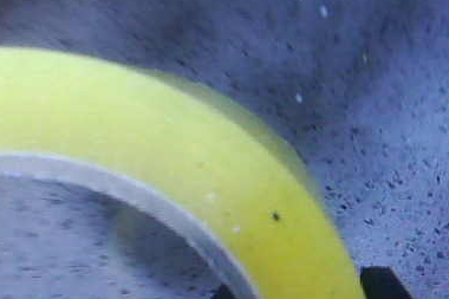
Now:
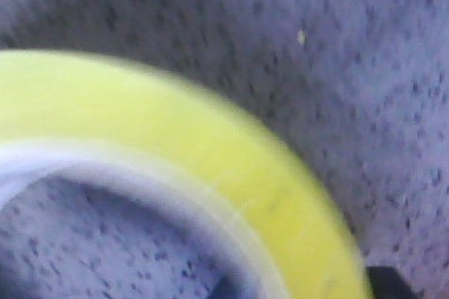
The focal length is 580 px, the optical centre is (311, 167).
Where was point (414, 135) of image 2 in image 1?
[441, 119]
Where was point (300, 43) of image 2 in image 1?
[364, 59]
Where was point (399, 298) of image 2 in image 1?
on the gripper
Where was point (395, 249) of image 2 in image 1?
[429, 197]
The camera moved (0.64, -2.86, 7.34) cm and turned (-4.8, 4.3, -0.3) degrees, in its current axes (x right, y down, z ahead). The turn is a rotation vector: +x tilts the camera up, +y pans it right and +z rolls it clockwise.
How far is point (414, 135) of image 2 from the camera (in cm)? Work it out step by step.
Match in image 1: (441, 119)
Lens distortion: small
Corrected for the turn = (441, 119) rotated by (4.8, -4.3, 0.3) degrees = (397, 71)
Shift in y = 71 - 135 = -64 px
Pixels from centre = 71 - 167 = -96 px
Depth = (focal length * move down - pixels from centre * move ahead) / shift = (580 * (-2.86) - (-96) * 7.34) / (-64) = (-1658.8 - (-704.64)) / (-64) = -954.16 / (-64) = 14.9 cm
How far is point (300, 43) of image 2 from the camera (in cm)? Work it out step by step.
Match in image 1: (364, 59)
Lens distortion: small
Corrected for the turn = (364, 59) rotated by (4.8, -4.3, 0.3) degrees = (322, 9)
Shift in y = 9 - 43 = -34 px
Pixels from centre = 9 - 167 = -158 px
Depth = (focal length * move down - pixels from centre * move ahead) / shift = (580 * (-2.86) - (-158) * 7.34) / (-34) = (-1658.8 - (-1159.72)) / (-34) = -499.08 / (-34) = 14.7 cm
